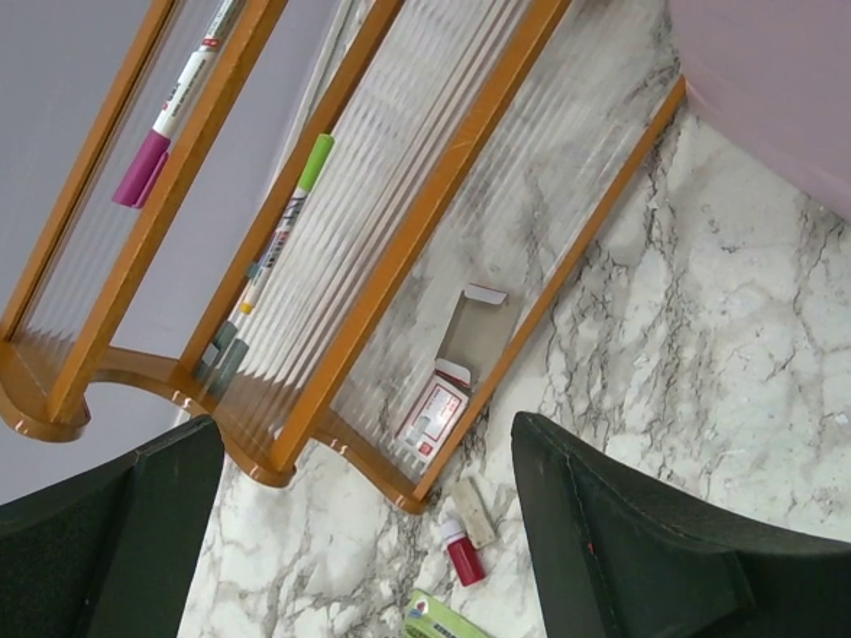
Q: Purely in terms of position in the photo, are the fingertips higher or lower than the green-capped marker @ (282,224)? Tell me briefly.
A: The fingertips are lower in the photo.
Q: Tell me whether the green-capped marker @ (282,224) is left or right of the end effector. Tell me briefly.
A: That's left.
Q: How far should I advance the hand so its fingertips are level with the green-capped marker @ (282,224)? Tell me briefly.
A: 25.3 centimeters along the approach axis.
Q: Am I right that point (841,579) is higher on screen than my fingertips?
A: No.
